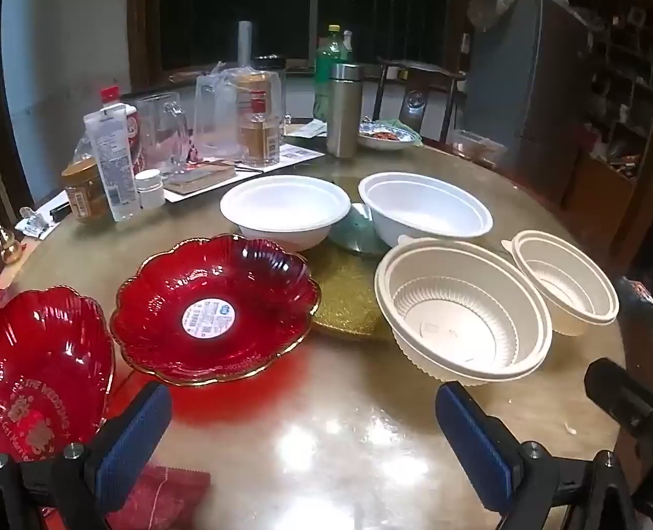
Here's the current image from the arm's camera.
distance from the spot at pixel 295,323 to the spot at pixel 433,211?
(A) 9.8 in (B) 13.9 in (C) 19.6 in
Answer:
(A)
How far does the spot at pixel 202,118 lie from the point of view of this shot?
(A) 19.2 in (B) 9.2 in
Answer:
(A)
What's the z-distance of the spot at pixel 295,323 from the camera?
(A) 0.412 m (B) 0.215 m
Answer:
(B)
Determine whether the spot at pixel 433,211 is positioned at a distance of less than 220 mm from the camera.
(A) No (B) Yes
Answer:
(A)
